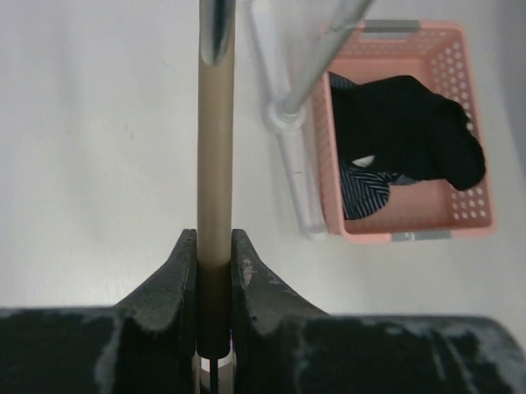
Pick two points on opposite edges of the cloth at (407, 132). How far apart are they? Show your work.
Actual span ≈ 12.1 cm
Edge pixels: (399, 172), (418, 81)
Span in the image = √((418 - 399)² + (172 - 81)²) = 93 px
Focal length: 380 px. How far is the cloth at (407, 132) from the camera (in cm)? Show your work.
Depth = focal length × actual span / span in the image = 380 × 12.1 / 93 = 49.4 cm
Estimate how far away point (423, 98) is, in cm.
46.0
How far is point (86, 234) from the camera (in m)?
0.511
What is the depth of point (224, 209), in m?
0.111
